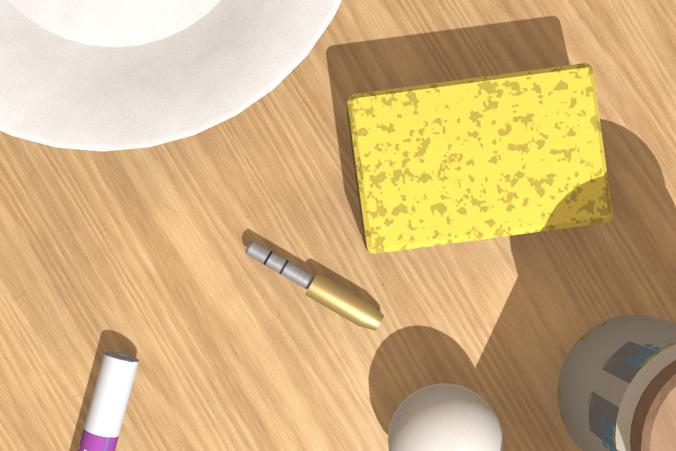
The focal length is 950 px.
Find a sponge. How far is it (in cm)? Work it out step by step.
Location: (479, 158)
Edges: (356, 175), (602, 141)
Size in pixels = √((602 − 356)² + (175 − 141)²) = 248 px
True size ≈ 9.5 cm
Distance = focal length × true size / size in pixels = 950 × 9.5 / 248 = 36.4 cm
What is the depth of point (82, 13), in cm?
39.0
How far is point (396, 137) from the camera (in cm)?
36.2
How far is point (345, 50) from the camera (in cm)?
39.4
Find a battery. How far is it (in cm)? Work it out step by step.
Location: (109, 402)
Edges: (91, 399), (126, 408)
Size in pixels = √((126 − 91)² + (408 − 399)²) = 36 px
True size ≈ 1.4 cm
Distance = focal length × true size / size in pixels = 950 × 1.4 / 36 = 36.9 cm
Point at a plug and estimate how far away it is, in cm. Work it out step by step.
Location: (321, 289)
Edges: (248, 246), (379, 323)
Size in pixels = √((379 − 248)² + (323 − 246)²) = 152 px
True size ≈ 6.2 cm
Distance = focal length × true size / size in pixels = 950 × 6.2 / 152 = 38.8 cm
